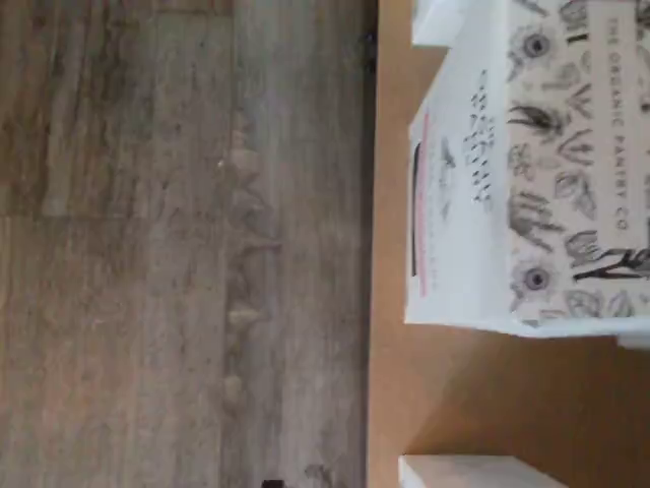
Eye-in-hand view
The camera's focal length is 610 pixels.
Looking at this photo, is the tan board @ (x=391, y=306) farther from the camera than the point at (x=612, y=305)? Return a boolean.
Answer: true
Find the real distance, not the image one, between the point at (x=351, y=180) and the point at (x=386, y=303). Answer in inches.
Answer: 4.5 inches
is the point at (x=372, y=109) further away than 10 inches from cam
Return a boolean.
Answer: true
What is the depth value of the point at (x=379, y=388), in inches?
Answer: 14.1 inches
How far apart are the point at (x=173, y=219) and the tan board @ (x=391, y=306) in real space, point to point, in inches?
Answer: 6.7 inches
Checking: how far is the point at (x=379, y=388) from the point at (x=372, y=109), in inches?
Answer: 8.1 inches
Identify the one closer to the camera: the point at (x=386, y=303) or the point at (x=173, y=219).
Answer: the point at (x=386, y=303)
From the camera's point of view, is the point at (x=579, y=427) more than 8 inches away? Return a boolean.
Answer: true
